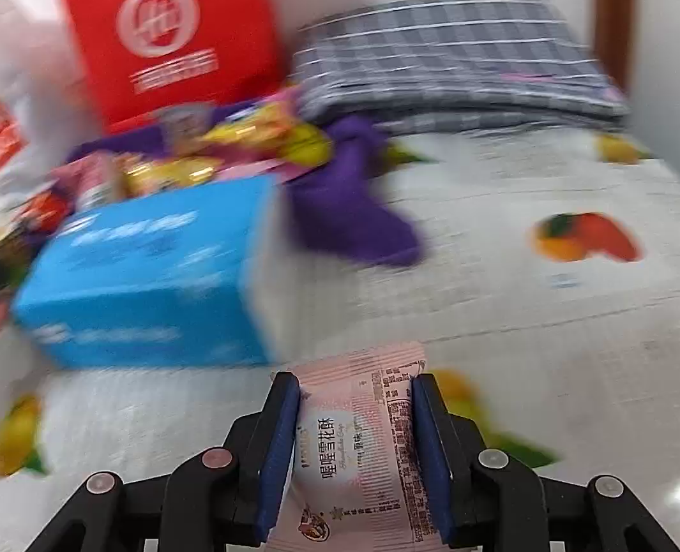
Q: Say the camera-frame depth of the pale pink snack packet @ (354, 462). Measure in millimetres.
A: 98 mm or so.
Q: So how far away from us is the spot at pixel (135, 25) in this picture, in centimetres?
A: Roughly 32 cm from the viewpoint.
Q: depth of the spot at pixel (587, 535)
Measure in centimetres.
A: It's 5 cm away.
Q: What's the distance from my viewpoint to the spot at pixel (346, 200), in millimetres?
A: Depth: 222 mm.
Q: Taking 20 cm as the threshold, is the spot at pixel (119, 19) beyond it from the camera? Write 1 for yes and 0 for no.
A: 1
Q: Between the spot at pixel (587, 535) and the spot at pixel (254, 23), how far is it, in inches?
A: Just about 17 in.
